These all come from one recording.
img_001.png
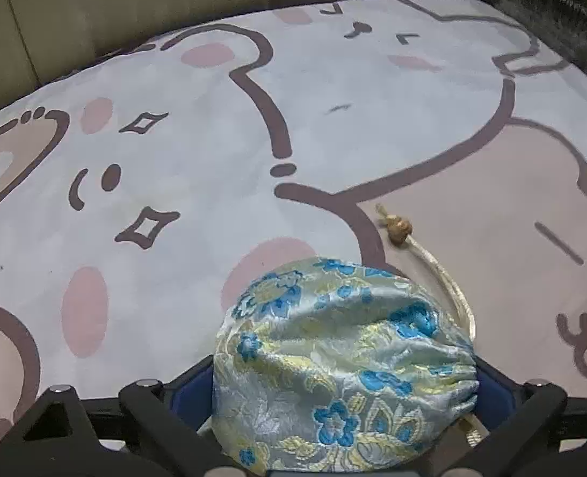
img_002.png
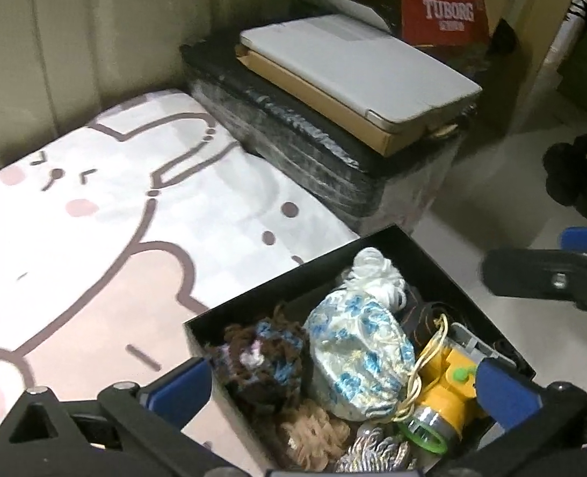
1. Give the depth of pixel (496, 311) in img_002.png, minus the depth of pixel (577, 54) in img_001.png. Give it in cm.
24.6 centimeters.
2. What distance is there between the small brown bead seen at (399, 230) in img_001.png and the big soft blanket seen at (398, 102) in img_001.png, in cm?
12.3 centimeters.
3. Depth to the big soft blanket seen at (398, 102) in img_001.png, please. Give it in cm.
26.7 centimeters.
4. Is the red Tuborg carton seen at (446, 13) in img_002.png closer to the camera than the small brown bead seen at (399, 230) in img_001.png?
No.
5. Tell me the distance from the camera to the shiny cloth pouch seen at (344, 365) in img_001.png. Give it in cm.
11.6 centimeters.
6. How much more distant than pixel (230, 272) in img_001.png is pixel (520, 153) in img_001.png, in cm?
4.7 centimeters.
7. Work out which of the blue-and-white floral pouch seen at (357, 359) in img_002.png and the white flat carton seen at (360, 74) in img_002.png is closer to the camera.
The blue-and-white floral pouch.
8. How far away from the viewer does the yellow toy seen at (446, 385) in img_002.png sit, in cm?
24.1 centimeters.
